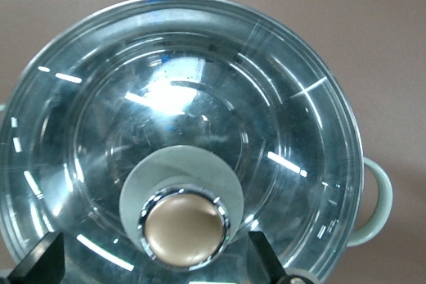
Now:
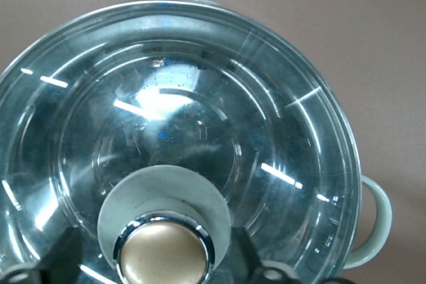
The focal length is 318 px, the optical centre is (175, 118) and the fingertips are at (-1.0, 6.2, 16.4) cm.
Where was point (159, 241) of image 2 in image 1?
[179, 212]
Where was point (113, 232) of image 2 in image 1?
[135, 208]
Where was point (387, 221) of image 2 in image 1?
[388, 202]
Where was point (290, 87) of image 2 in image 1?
[296, 75]
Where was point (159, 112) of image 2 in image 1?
[169, 104]
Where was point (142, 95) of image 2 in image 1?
[153, 87]
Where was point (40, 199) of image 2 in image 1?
[58, 188]
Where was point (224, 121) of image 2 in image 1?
[231, 111]
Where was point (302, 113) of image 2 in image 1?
[308, 103]
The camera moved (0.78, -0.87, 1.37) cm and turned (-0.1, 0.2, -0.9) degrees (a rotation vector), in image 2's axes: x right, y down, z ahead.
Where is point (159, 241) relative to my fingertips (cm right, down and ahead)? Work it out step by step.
In image 1: (179, 212)
Lens distortion: small
Without the rotation = (179, 212) rotated by (0.1, -0.2, 0.9) degrees = (176, 211)
Parallax in y = 211 − 241 = -30 px
Pixels from centre = 211 − 118 = 93 px
Depth = (focal length × move down − pixels from centre × move ahead) / parallax = (318 × (-0.87) − 93 × 1.37) / (-30) = (-276.66 − 127.41) / (-30) = -404.07 / (-30) = 13.5 cm
Right of the camera = (x − centre x) × depth / focal length = (159 − 175) × 13.5 / 318 = -0.7 cm
Down from the camera = (y − centre y) × depth / focal length = (241 − 118) × 13.5 / 318 = 5.2 cm
From the fingertips = (right, down, depth) − fingertips = (-0.7, 5.2, 13.5) − (-1.0, 6.2, 16.4) = (0.3, -1.0, -2.9) cm
Between the fingers? maybe
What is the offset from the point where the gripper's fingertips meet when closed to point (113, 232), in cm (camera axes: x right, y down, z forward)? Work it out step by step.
In image 1: (135, 208)
Lens distortion: small
Without the rotation = (135, 208) rotated by (0.1, -0.2, 0.9) degrees = (132, 207)
Parallax in y = 207 − 232 = -25 px
Pixels from centre = 207 − 118 = 89 px
Depth = (focal length × move down − pixels from centre × move ahead) / parallax = (318 × (-0.87) − 89 × 1.37) / (-25) = (-276.66 − 121.93) / (-25) = -398.59 / (-25) = 15.9 cm
Right of the camera = (x − centre x) × depth / focal length = (113 − 175) × 15.9 / 318 = -3.1 cm
Down from the camera = (y − centre y) × depth / focal length = (232 − 118) × 15.9 / 318 = 5.7 cm
From the fingertips = (right, down, depth) − fingertips = (-3.1, 5.7, 15.9) − (-1.0, 6.2, 16.4) = (-2.1, -0.5, -0.5) cm
Between the fingers? maybe
